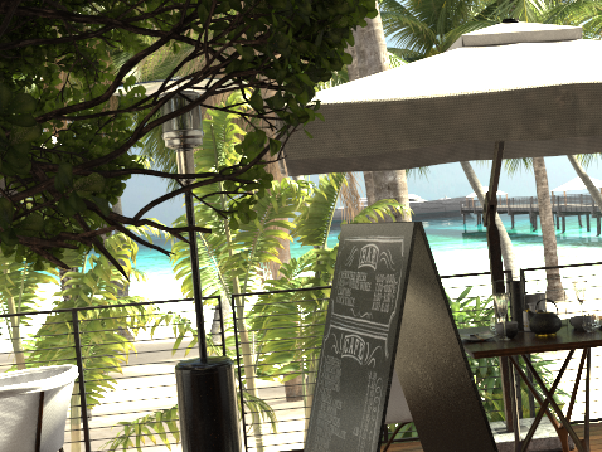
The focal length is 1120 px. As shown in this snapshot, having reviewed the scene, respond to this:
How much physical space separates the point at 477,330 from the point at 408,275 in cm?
226

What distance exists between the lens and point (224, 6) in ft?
3.89

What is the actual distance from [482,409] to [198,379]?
90.4 inches

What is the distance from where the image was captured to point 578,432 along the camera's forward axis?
21.4 ft

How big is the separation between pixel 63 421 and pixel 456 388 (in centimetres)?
234

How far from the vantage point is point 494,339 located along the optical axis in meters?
5.41

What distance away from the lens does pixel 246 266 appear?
13281 millimetres

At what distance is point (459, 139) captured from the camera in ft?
14.4

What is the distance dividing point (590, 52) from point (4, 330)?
4307 cm

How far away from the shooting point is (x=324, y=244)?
1169cm

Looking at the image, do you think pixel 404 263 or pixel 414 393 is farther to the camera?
pixel 414 393

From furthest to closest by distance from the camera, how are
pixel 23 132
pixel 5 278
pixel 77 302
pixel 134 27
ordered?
pixel 5 278, pixel 77 302, pixel 134 27, pixel 23 132

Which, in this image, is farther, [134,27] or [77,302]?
[77,302]

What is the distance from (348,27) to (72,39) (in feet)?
2.26

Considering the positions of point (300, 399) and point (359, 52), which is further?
point (300, 399)

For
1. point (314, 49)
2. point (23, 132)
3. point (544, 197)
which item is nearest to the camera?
point (23, 132)

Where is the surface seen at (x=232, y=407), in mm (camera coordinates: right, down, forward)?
(-351, 937, 5797)

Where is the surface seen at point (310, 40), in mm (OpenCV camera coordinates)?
(12, -217, 1324)

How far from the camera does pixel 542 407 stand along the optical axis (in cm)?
546

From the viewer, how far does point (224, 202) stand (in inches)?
508

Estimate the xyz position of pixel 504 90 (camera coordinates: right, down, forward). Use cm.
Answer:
(81, -54, 439)

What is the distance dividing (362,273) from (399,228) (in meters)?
0.35

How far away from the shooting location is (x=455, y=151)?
22.2 feet
